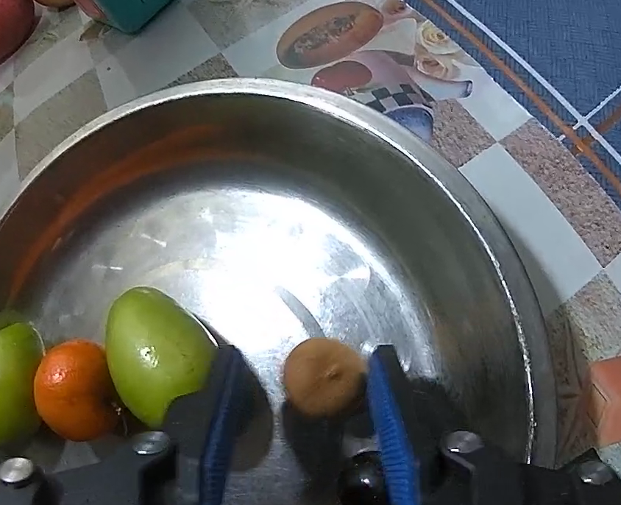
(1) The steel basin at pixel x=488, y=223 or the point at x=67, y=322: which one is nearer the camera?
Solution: the steel basin at pixel x=488, y=223
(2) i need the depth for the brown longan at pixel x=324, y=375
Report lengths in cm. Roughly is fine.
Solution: approx. 13 cm
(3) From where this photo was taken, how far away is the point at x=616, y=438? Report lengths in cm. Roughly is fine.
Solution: approx. 11 cm
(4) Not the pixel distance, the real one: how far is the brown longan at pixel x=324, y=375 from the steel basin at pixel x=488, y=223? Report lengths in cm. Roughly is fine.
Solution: approx. 6 cm
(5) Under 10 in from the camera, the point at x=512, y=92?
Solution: yep
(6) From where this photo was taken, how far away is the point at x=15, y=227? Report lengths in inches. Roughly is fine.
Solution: approx. 7 in
